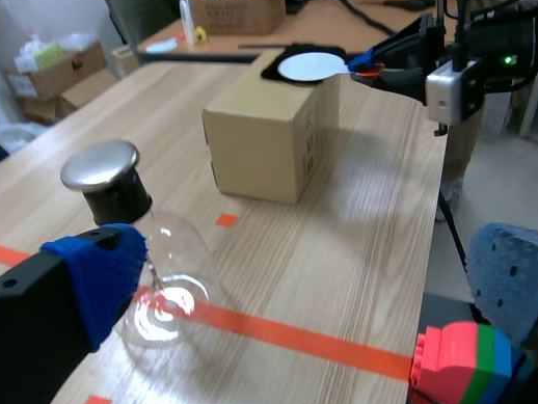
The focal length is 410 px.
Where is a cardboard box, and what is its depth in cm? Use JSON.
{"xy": [269, 131], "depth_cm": 39.3}
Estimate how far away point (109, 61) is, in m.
2.275
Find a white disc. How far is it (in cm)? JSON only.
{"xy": [308, 66], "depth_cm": 43.8}
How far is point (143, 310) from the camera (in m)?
0.300
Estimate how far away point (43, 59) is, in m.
1.917
